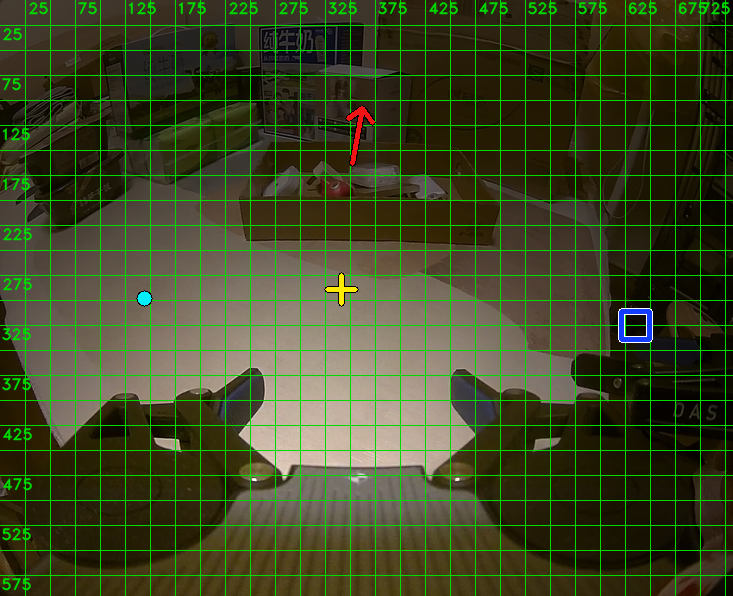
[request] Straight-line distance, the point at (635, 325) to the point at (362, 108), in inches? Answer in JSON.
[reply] {"estimate_in": 45.5}
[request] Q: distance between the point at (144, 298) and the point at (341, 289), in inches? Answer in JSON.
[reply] {"estimate_in": 9.4}
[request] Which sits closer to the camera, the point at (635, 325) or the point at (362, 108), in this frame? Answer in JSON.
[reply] {"estimate": "point at (362, 108)"}
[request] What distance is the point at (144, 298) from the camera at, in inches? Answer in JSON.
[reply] {"estimate_in": 13.8}
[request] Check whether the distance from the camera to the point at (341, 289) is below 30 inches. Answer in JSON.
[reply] {"estimate": true}
